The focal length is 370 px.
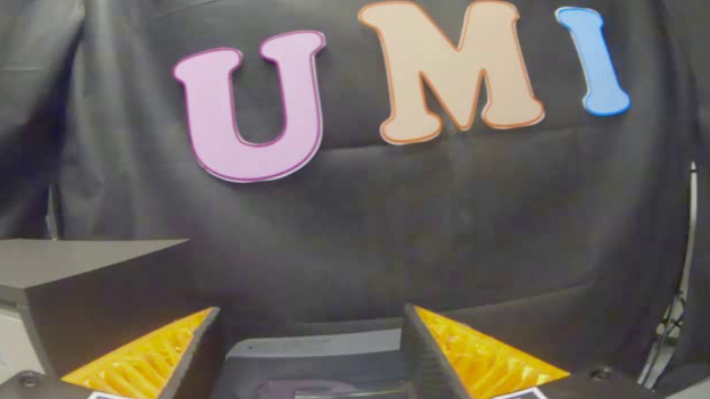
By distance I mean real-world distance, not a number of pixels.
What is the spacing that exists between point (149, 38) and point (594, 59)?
36.70 inches

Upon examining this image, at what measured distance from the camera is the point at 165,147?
58.9 cm

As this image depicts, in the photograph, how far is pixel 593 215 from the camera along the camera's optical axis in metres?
0.625

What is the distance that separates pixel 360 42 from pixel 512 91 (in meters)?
0.294

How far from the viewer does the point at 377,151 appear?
0.602m

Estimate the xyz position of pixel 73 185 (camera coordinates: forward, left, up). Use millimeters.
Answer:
(565, 533, 17)

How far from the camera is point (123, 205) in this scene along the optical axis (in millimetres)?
579

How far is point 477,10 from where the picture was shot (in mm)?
608

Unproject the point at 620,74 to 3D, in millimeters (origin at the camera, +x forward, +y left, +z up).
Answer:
(631, -605, 296)

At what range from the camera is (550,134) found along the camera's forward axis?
24.31 inches

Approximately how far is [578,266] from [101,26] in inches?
43.37

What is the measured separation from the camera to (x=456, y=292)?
61.7 centimetres

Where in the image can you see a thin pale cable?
(682, 279)

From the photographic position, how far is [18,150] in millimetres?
462

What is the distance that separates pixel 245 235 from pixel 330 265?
0.498 feet
